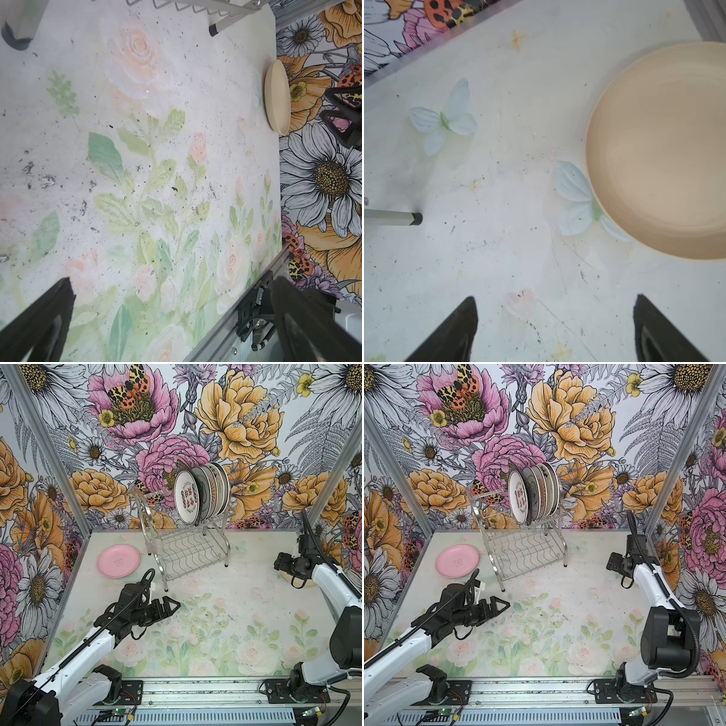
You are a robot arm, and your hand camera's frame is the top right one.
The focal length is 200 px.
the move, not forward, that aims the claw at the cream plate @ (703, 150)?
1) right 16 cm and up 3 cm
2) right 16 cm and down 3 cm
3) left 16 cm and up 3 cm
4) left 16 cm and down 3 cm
1)
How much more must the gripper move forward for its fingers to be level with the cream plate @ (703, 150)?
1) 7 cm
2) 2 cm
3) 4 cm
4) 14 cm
4)
